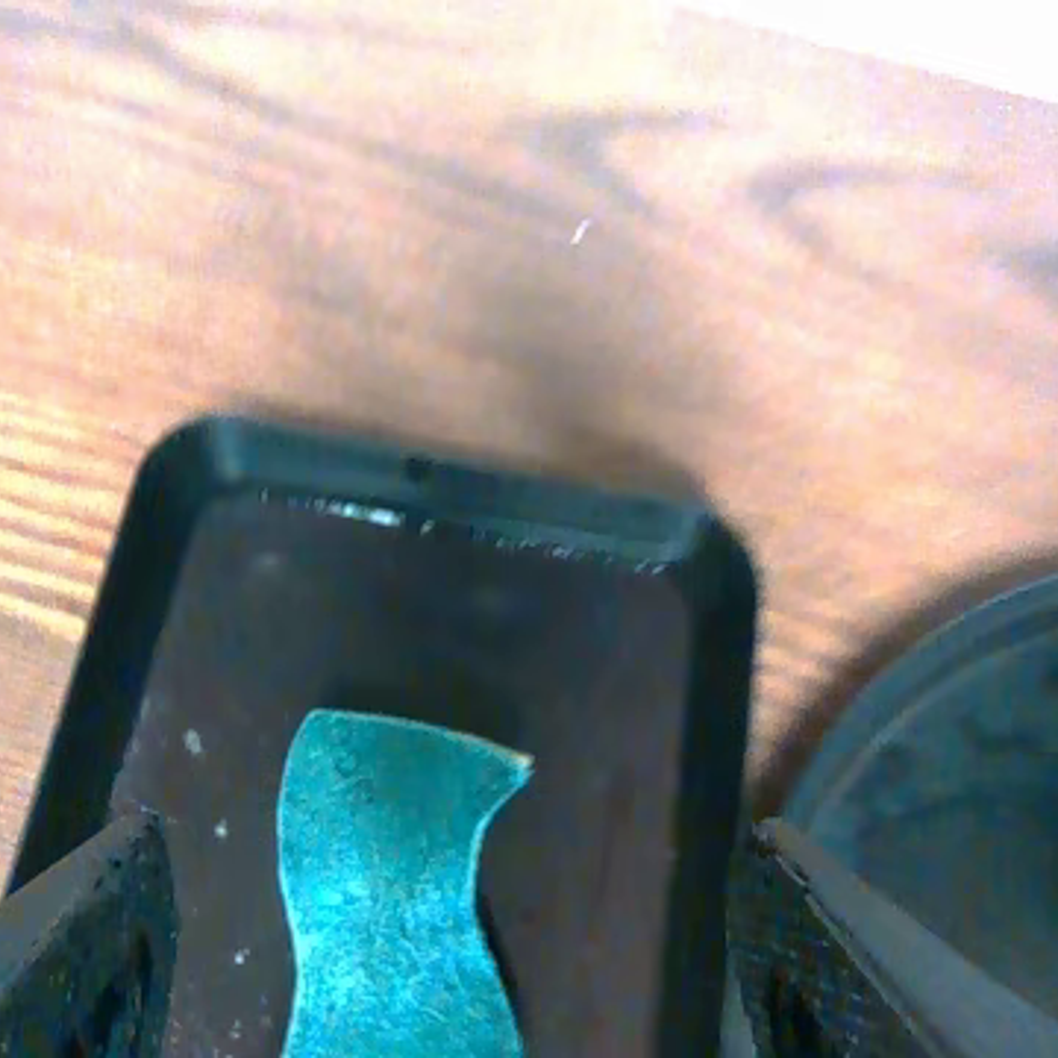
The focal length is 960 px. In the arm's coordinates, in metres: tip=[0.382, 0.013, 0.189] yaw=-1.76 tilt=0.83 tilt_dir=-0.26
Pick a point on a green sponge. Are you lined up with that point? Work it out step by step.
Green sponge: at (398, 783)
Where the gripper would land, going straight down: (395, 890)
Offset right in the image ≈ 0.000 m
Offset up in the image ≈ 0.027 m
Image right, in the arm's axes = (cos(yaw), sin(yaw)) = (cos(-1.76), sin(-1.76)) = (-0.188, -0.982)
Image up, in the arm's axes = (-sin(yaw), cos(yaw)) = (0.982, -0.188)
Move = offset right × image right + offset up × image up = 0.000 × (-0.188, -0.982) + 0.027 × (0.982, -0.188) = (0.027, -0.005) m
Goal = tip + move = (0.382, 0.013) + (0.027, -0.005) = (0.409, 0.008) m
Length of the move = √(0.027² + (-0.005)²) = 0.027 m
Lined up (within 0.02 m)? 0.027 ≥ 0.02, so no
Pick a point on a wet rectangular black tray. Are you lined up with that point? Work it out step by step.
Wet rectangular black tray: at (345, 574)
Where the gripper would land, going straight down: (395, 890)
Offset right in the image ≈ -0.019 m
Offset up in the image ≈ 0.097 m
Image right, in the arm's axes = (cos(yaw), sin(yaw)) = (cos(-1.76), sin(-1.76)) = (-0.188, -0.982)
Image up, in the arm's axes = (-sin(yaw), cos(yaw)) = (0.982, -0.188)
Move = offset right × image right + offset up × image up = -0.019 × (-0.188, -0.982) + 0.097 × (0.982, -0.188) = (0.099, 0.000) m
Goal = tip + move = (0.382, 0.013) + (0.099, 0.000) = (0.481, 0.013) m
Length of the move = √(0.099² + 0.000²) = 0.099 m
Lined up (within 0.02 m)? 0.099 ≥ 0.02, so no
